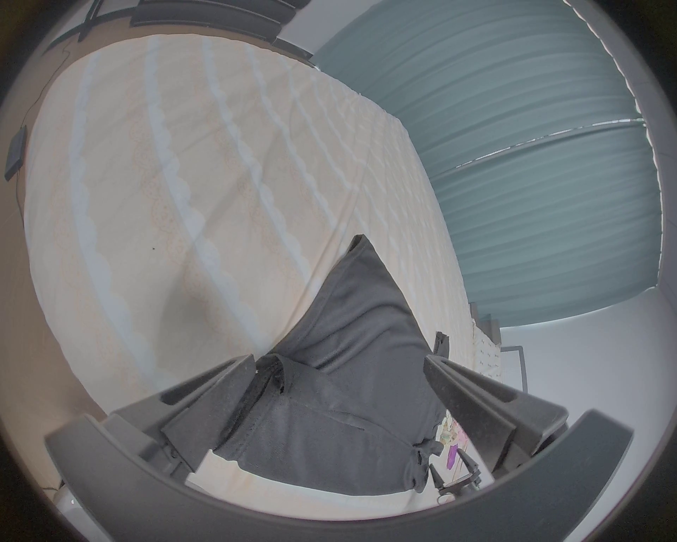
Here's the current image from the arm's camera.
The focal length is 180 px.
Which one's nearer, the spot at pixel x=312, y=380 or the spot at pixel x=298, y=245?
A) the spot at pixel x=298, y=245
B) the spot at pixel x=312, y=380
B
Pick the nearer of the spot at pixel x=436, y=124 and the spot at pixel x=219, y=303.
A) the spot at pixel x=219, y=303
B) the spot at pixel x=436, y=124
A
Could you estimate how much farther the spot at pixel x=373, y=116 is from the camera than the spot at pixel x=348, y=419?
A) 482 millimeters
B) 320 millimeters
B
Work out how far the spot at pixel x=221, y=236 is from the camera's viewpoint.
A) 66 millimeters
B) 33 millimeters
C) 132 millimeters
C
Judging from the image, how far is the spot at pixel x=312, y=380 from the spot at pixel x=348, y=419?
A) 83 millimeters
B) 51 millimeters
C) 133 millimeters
A
